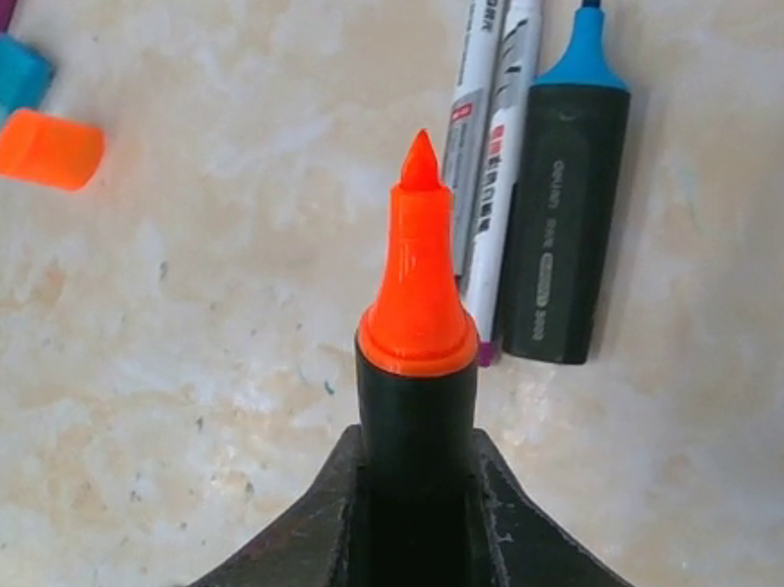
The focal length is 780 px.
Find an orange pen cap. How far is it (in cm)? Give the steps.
Location: (49, 149)
Edges: (41, 183), (57, 118)
Size in pixels = √((57 − 41)² + (183 − 118)²) = 67 px
Physical size ≈ 2.4 cm
Distance = focal length × physical size ÷ size in pixels = 780 × 2.4 ÷ 67 = 27.9 cm
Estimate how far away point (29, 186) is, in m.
0.304
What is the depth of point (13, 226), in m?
0.308
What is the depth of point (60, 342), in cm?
29.8
